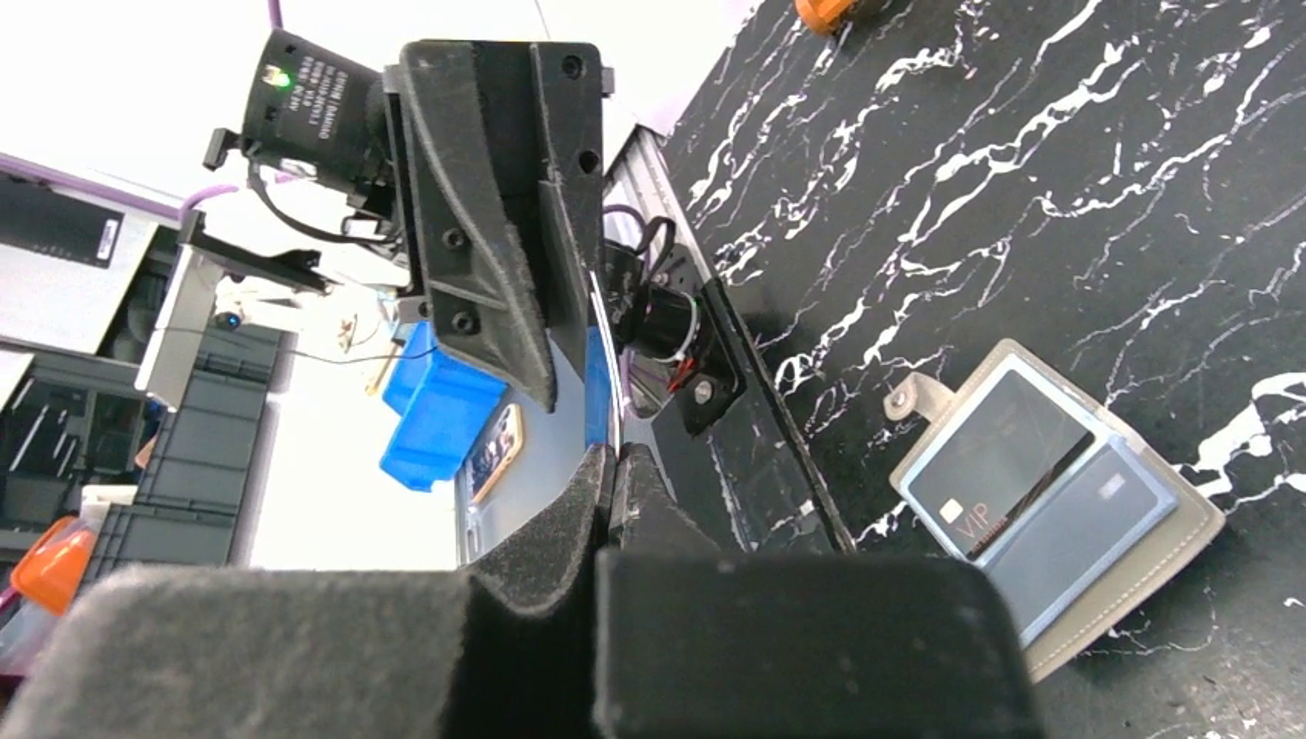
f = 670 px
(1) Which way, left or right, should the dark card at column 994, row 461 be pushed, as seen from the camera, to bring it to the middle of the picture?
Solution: Left
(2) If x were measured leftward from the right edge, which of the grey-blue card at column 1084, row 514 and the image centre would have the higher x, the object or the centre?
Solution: The centre
